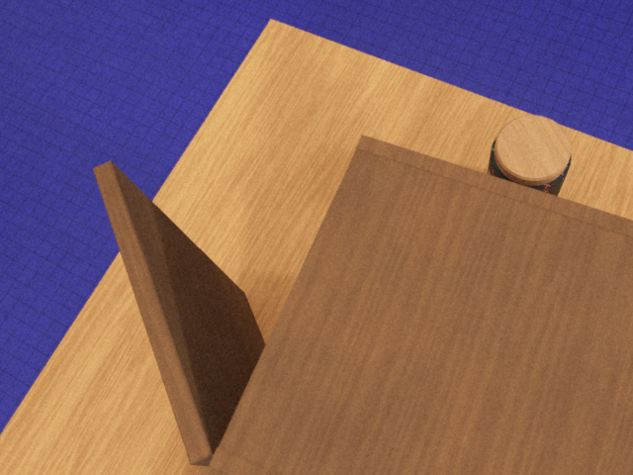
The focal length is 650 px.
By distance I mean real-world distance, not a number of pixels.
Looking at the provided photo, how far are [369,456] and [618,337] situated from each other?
0.523 feet

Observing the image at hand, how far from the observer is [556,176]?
2.067 ft

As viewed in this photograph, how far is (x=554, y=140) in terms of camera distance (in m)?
0.64

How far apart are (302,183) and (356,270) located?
17.13 inches

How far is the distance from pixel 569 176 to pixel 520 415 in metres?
0.49

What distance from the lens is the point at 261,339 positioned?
2.461ft

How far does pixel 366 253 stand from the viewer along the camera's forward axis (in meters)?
0.41

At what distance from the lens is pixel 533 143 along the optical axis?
63.8 cm

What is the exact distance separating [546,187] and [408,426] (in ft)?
1.18

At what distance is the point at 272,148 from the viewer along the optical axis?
85.8cm

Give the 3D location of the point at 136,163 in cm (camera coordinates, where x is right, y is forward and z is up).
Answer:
(-43.8, 162.0, 18.0)

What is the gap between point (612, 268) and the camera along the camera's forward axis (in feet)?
1.25

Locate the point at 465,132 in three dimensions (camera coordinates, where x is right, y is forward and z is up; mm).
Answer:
(189, 819, 134)

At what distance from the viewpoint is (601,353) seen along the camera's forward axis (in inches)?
14.41

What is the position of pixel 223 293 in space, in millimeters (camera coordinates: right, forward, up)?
(-92, 652, -55)

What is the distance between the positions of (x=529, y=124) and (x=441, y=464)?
1.318 feet

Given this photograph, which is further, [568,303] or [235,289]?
[235,289]

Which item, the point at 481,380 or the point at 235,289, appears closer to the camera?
the point at 481,380

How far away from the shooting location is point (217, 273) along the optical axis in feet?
2.20

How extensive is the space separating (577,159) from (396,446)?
1.767 feet
